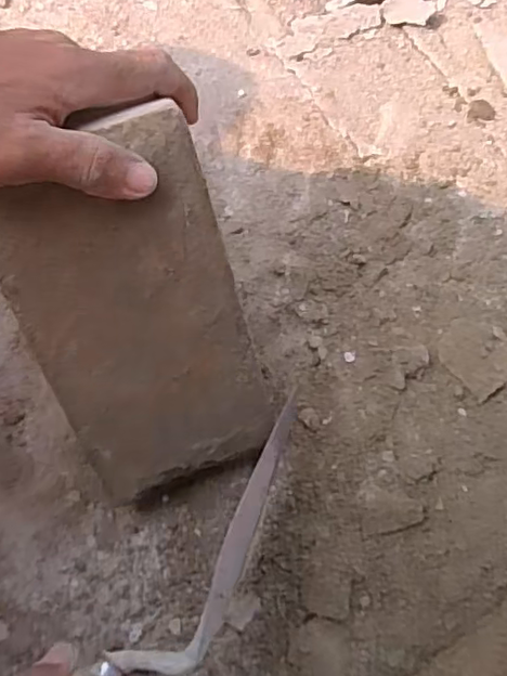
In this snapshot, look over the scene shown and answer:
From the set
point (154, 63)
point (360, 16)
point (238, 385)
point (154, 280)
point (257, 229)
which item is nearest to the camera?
point (154, 63)

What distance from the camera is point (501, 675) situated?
305mm

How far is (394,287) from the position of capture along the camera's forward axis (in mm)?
443

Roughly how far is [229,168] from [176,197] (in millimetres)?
206

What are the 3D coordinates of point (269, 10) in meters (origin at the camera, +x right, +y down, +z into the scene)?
(0.014, -0.293, 0.537)

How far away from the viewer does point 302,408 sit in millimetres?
427

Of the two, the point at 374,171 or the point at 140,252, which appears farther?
the point at 374,171

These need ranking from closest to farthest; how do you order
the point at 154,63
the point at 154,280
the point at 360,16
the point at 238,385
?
the point at 154,63 < the point at 154,280 < the point at 238,385 < the point at 360,16

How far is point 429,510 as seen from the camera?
392mm

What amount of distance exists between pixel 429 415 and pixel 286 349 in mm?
102

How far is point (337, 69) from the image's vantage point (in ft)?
1.69

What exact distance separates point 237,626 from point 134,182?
0.839 feet

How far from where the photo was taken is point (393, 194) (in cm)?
46.8

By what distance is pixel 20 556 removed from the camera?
0.41 metres

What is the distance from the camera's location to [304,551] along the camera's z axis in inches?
15.67

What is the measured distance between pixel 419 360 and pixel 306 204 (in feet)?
0.48

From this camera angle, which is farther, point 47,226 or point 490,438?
point 490,438

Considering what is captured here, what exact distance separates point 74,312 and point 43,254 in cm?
3.4

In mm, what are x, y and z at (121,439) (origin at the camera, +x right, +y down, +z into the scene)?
(-70, 51, 361)

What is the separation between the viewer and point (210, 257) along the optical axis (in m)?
0.32

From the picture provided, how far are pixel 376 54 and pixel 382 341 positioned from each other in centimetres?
25.8

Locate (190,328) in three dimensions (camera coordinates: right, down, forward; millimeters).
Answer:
(-32, -7, 335)

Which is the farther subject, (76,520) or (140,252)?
(76,520)
